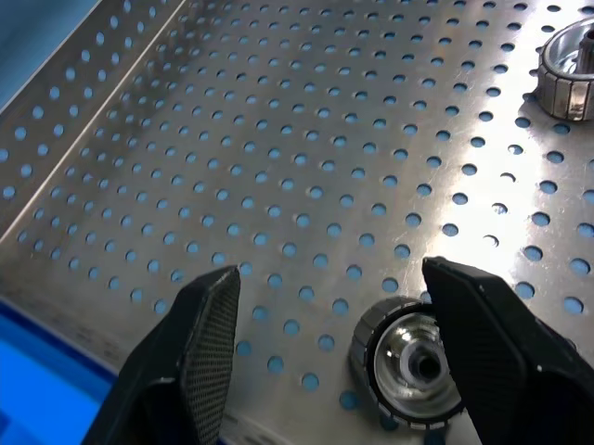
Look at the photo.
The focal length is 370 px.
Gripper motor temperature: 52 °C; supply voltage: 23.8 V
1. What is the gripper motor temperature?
The gripper motor temperature is 52 °C.
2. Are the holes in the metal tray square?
No, they are round.
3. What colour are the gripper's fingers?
The gripper's fingers are black.
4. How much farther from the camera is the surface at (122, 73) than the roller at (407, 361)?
4.9 inches
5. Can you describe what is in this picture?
Two black gripper fingers reach into a perforated metal tray that holds two round metal parts with ridged sides, one near the fingers and one at the upper right.
